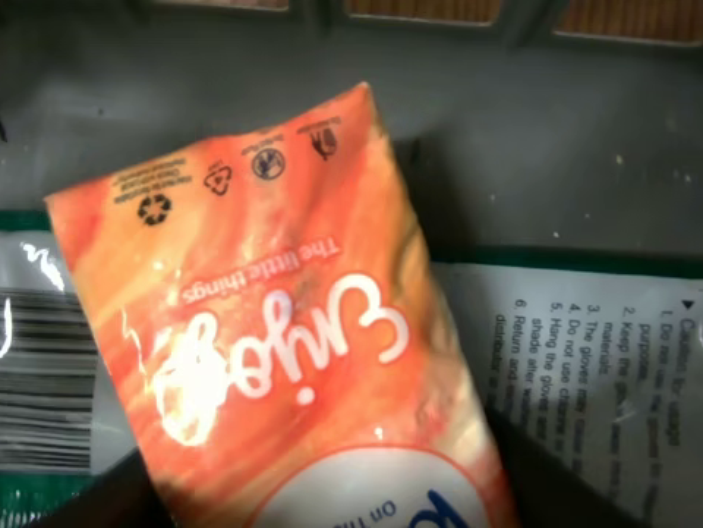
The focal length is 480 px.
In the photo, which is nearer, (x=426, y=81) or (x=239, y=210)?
(x=239, y=210)

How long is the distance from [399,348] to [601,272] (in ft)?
0.174

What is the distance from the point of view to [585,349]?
9.3 cm

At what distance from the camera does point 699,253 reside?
10.0 centimetres

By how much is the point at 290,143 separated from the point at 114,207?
2.8 centimetres

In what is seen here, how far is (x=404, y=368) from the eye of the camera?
0.066 metres

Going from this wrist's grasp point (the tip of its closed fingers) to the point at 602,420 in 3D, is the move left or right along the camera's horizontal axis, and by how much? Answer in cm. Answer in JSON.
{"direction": "right", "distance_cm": 5.2}

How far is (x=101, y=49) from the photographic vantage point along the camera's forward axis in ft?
0.321

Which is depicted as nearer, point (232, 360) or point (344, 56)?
point (232, 360)

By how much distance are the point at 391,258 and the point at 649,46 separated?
6.5 centimetres

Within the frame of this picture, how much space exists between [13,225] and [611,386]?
0.123 m

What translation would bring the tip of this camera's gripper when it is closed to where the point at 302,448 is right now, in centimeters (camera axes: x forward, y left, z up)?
(-3.1, 0.3, 0.9)

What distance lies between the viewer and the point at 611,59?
0.090 metres

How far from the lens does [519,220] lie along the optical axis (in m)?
0.101

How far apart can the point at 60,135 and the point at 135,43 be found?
0.027m

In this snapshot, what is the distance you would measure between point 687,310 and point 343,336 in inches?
2.85

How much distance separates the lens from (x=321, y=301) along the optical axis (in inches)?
2.62

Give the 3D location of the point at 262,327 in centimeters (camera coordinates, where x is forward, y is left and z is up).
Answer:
(6.6, 1.2, -0.9)

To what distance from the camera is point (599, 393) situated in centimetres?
9.2

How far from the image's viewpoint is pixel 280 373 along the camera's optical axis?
6.5cm

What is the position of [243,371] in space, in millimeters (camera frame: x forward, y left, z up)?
(65, 15, -15)

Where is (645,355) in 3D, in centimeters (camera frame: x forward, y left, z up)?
(9.3, -5.7, -1.8)

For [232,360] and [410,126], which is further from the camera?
[410,126]

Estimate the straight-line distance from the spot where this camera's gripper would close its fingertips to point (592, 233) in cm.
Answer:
6.8
